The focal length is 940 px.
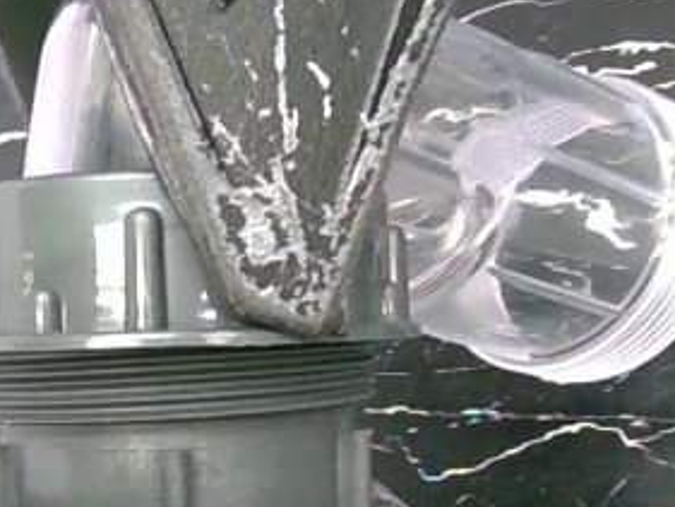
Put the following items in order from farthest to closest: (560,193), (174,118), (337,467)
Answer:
(560,193)
(337,467)
(174,118)

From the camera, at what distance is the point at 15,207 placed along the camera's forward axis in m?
0.11

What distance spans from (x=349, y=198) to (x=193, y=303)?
21 millimetres

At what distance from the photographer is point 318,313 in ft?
0.34

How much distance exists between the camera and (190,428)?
11.0cm

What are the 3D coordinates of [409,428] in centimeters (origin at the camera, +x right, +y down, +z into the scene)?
(2.6, 6.4, 34.6)

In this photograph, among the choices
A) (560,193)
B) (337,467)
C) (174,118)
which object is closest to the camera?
(174,118)

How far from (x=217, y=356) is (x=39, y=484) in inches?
1.13

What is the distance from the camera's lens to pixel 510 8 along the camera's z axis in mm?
421

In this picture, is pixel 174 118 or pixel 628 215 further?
pixel 628 215

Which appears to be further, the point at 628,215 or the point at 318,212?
the point at 628,215

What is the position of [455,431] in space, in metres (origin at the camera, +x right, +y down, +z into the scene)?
(0.042, 0.064, 0.340)

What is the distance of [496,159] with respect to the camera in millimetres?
146

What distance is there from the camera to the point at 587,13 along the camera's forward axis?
1.325 feet

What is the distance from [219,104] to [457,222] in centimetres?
5.7

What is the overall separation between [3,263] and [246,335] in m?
0.03

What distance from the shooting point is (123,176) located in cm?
10.6

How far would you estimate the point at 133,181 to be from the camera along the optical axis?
0.348 ft

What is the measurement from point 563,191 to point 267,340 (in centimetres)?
6.6

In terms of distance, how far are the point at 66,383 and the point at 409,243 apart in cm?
5.8

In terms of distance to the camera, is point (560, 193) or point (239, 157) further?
point (560, 193)

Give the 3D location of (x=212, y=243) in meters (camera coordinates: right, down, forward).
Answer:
(-0.013, -0.001, 0.099)

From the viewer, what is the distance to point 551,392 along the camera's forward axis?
33.3 centimetres
